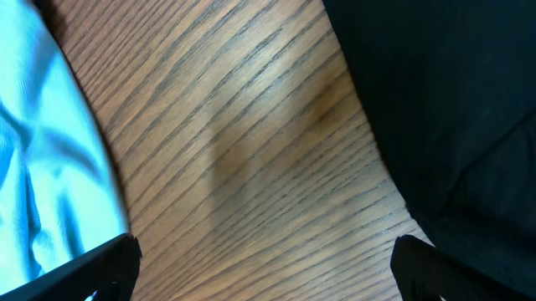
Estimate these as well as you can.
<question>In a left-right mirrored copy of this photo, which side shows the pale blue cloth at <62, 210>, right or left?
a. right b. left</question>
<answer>a.</answer>
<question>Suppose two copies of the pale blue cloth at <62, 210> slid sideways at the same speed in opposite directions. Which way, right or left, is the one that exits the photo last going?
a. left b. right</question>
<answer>b.</answer>
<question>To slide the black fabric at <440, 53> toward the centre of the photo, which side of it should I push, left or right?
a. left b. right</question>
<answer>b.</answer>
